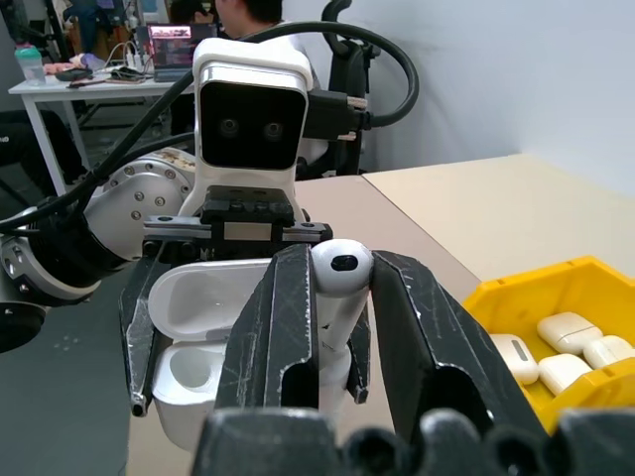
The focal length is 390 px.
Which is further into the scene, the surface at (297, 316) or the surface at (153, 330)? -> surface at (153, 330)
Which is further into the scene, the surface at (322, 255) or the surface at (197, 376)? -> surface at (197, 376)
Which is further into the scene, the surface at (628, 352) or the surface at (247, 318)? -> surface at (628, 352)
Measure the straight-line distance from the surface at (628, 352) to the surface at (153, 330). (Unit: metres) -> 0.397
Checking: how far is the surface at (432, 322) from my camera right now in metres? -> 0.066
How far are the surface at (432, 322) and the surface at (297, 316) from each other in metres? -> 0.023
